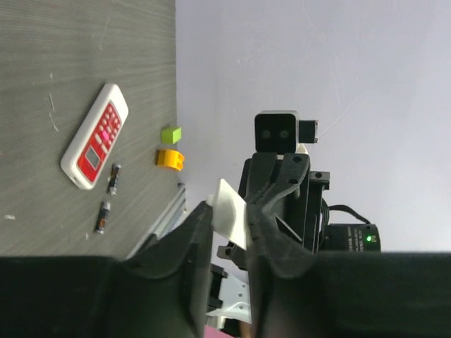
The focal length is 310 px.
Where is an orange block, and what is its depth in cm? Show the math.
Position in the image: (171, 158)
Opposite edges: (158, 156), (183, 161)
Size in the image = sqrt((183 - 158)^2 + (161 - 156)^2) = 25 px
Physical size: about 4.8 cm
Depth = focal length * physical size / size in the image = 310 * 4.8 / 25 = 59.5 cm
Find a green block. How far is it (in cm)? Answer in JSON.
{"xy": [171, 133], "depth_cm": 59.7}
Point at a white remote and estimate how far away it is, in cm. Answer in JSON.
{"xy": [84, 160], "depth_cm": 33.4}
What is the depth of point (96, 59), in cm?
36.6
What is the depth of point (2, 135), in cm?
24.7
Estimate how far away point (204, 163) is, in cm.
74.4
